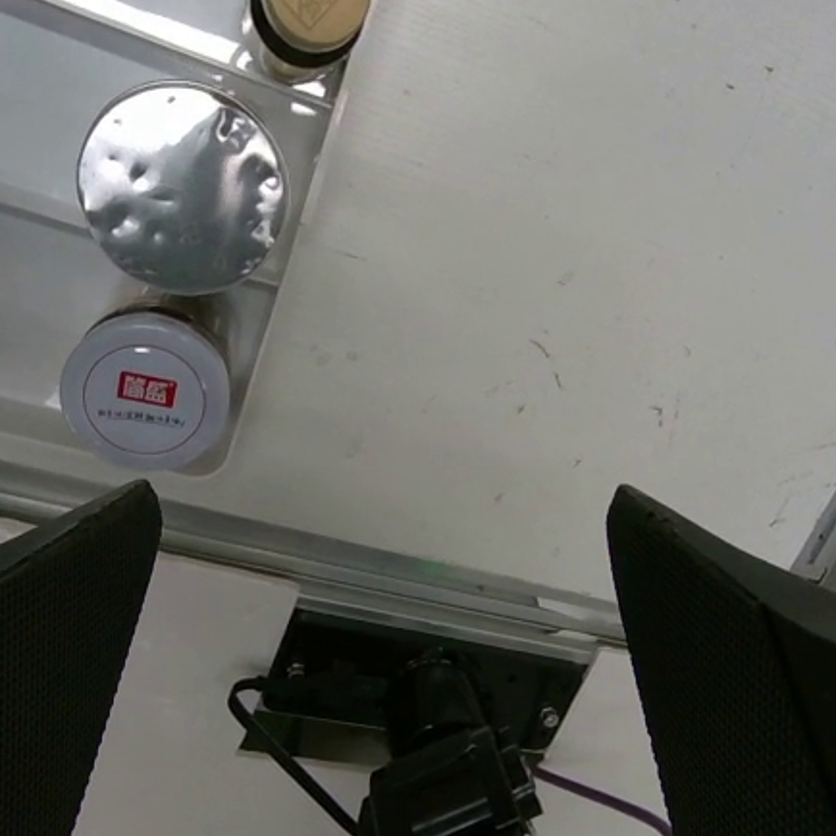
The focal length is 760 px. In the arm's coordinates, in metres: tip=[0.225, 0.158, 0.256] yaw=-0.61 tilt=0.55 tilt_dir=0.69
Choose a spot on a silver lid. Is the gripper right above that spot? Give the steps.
Silver lid: pixel (183, 182)
Where the gripper would land: (321, 278)
Offset right in the image ≈ -0.043 m
Offset up in the image ≈ 0.055 m
Image right, in the arm's axes = (cos(yaw), sin(yaw)) = (cos(-0.61), sin(-0.61)) = (0.820, -0.573)
Image up, in the arm's axes = (-sin(yaw), cos(yaw)) = (0.573, 0.820)
Move = offset right × image right + offset up × image up = -0.043 × (0.820, -0.573) + 0.055 × (0.573, 0.820) = (-0.004, 0.070) m
Goal = tip + move = (0.225, 0.158) + (-0.004, 0.070) = (0.221, 0.228) m
Distance to move = √((-0.004)² + 0.070²) = 0.070 m
Lined up (within 0.02 m)? 0.070 ≥ 0.02, so no
